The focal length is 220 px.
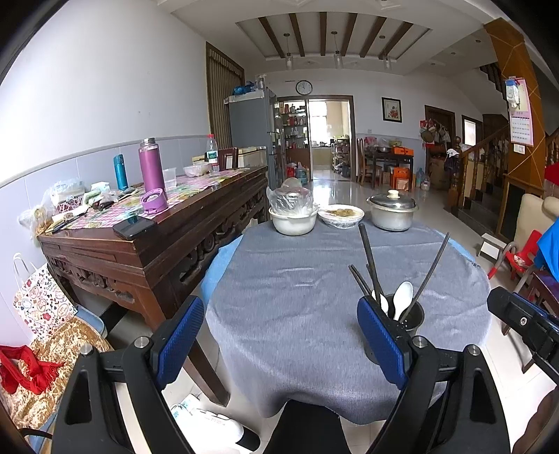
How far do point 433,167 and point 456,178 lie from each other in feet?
6.206

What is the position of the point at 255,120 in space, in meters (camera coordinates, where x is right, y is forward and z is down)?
(-0.351, 2.802, -1.762)

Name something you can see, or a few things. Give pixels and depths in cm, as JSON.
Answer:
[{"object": "holder", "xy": [414, 316], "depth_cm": 26.7}, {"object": "covered dish", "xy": [342, 215], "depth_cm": 86.5}, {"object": "plastic bag", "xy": [291, 201], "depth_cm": 71.6}, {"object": "carved wooden sideboard", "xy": [157, 238], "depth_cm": 39.3}, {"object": "lidded metal pot", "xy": [391, 210], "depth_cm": 69.3}]

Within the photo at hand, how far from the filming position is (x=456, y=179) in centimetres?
234.8

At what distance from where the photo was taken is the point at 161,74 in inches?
52.41

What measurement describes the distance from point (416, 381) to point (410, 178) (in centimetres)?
468.1

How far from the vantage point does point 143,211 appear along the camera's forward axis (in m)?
0.492

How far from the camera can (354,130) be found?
13.604ft

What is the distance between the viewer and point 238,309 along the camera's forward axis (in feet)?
1.457

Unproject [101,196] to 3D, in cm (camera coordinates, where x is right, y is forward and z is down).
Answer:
(-91.5, 80.4, -22.1)

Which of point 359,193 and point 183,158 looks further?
point 359,193

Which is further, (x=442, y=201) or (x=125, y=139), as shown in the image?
(x=442, y=201)

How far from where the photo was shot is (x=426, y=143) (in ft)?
12.476

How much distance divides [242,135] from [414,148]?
387.9cm

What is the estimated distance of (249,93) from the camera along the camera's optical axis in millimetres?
2615

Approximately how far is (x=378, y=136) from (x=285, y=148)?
2147 mm

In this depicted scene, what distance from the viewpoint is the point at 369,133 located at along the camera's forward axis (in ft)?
13.354

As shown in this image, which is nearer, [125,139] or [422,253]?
[422,253]
